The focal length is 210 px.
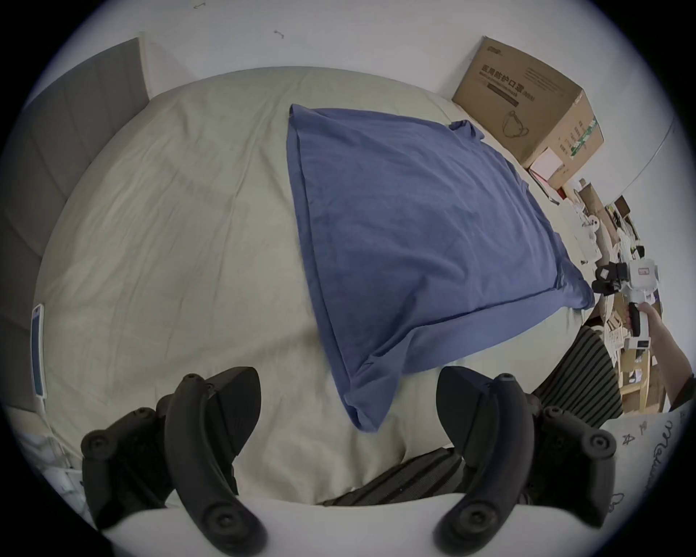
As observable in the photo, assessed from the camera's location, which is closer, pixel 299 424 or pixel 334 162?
pixel 299 424

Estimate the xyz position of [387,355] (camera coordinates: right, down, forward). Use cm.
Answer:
(3.2, 6.3, 16.1)

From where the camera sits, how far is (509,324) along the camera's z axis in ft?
0.707

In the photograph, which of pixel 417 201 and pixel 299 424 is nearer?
pixel 299 424

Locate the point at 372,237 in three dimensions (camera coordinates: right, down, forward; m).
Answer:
(0.025, -0.043, 0.211)

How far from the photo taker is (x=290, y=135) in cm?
26.2

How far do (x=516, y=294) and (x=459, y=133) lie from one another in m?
0.458

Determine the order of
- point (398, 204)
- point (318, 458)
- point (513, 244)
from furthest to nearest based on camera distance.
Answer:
point (513, 244) > point (398, 204) > point (318, 458)

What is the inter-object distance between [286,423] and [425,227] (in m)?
0.246

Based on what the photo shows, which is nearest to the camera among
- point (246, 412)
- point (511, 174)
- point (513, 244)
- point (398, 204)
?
point (246, 412)

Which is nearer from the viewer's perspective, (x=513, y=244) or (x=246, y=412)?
(x=246, y=412)

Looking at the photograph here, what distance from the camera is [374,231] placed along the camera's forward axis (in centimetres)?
21.4

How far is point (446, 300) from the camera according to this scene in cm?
19.8

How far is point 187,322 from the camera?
0.140 m

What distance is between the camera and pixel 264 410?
0.128 metres

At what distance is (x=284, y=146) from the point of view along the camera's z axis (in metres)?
0.248

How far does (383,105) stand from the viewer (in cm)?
39.8

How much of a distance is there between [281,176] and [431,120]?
1.609ft

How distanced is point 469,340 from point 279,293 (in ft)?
0.641

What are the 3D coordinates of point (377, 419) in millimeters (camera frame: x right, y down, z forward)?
(23, 112, 141)

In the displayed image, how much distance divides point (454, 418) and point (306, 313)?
13.1 cm

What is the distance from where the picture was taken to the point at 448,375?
0.285 feet

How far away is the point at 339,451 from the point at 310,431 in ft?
0.097
